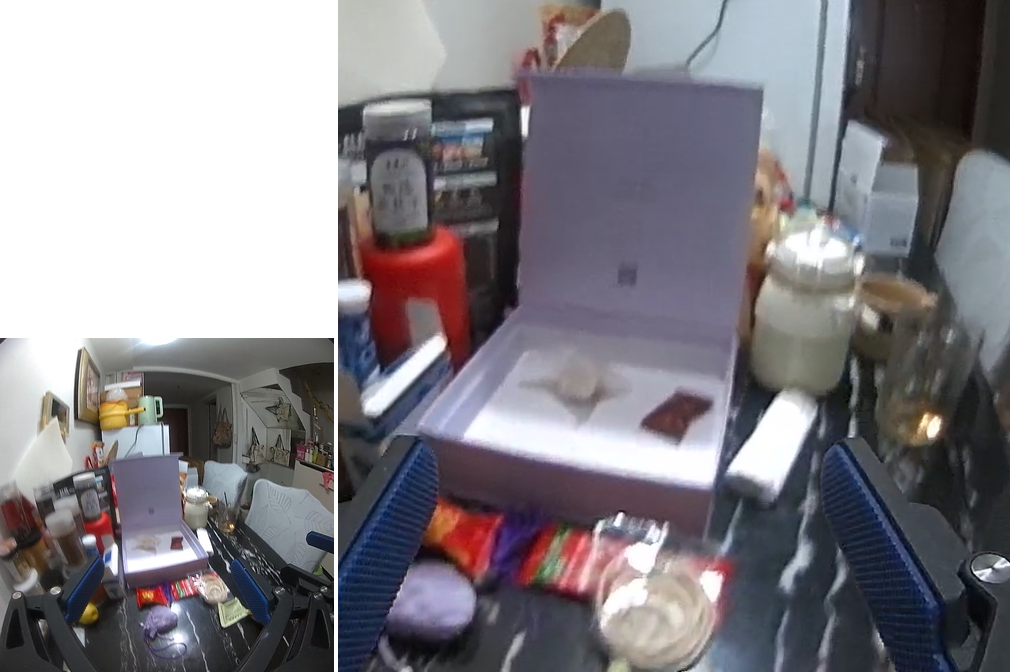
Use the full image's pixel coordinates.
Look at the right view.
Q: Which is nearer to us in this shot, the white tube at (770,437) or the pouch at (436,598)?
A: pouch
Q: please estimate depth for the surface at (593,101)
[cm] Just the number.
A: 52.4
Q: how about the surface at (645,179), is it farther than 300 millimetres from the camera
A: yep
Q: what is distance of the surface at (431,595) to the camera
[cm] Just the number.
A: 31.6
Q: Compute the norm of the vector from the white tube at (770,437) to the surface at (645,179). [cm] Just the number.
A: 25.5
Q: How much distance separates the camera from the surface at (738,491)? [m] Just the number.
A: 0.466
